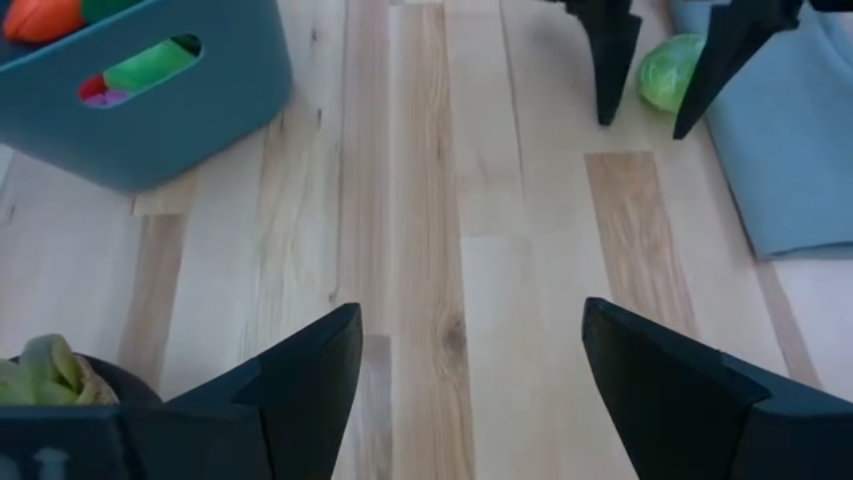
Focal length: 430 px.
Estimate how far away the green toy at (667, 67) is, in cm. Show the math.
Physical size ~ 4.7 cm
Edge pixels: (652, 105), (680, 35)
Size in the image = sqrt((680 - 652)**2 + (105 - 35)**2) = 75 px
Distance from the camera = focal length * physical size / size in the image = 430 * 4.7 / 75 = 26.9 cm
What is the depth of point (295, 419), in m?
0.068
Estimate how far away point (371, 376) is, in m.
0.242
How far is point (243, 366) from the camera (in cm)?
7.2
